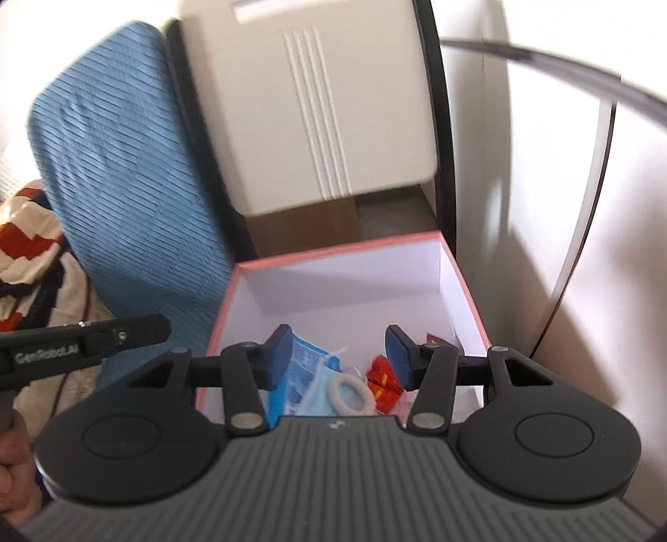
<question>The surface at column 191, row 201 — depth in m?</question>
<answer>0.41</answer>
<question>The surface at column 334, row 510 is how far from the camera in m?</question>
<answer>0.03</answer>
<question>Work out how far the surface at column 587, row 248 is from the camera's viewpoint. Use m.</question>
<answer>0.27</answer>
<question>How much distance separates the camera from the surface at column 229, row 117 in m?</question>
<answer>0.36</answer>
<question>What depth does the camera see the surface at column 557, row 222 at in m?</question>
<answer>0.32</answer>
